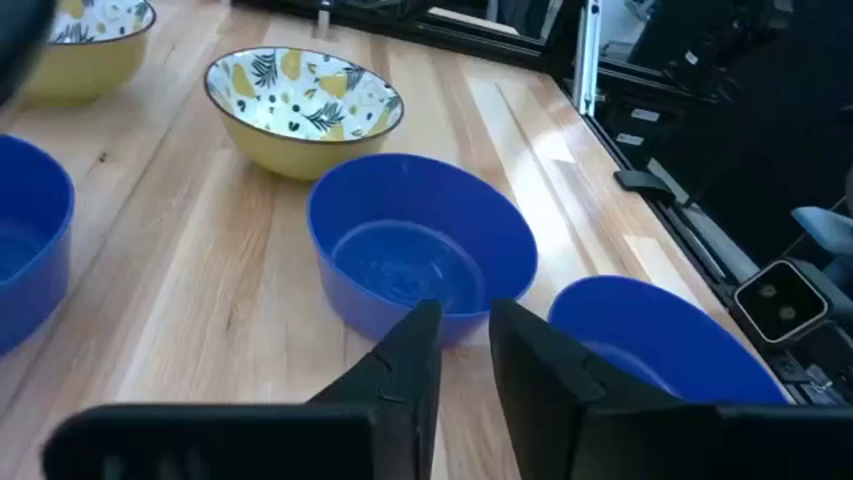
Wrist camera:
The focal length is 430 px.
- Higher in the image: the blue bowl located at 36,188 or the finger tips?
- The blue bowl located at 36,188 is higher in the image.
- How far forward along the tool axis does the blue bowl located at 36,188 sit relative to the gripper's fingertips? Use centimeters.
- 9 cm more.
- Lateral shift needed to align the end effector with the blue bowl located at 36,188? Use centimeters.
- About 19 cm left, I think.
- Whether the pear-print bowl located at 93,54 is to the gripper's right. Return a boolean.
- False
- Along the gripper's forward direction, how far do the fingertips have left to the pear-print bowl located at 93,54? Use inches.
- About 7 in along the axis.
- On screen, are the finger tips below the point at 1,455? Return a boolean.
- False.
